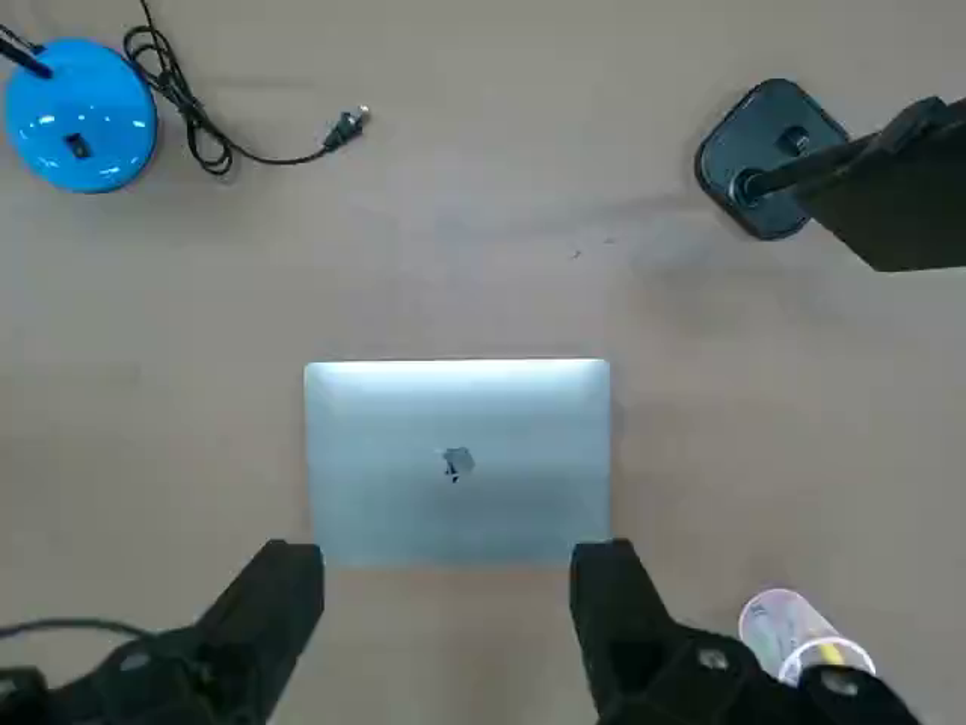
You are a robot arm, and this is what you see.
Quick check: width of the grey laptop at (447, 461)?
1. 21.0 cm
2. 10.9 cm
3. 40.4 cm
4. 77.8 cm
1
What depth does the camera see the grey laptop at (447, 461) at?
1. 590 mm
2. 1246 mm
1
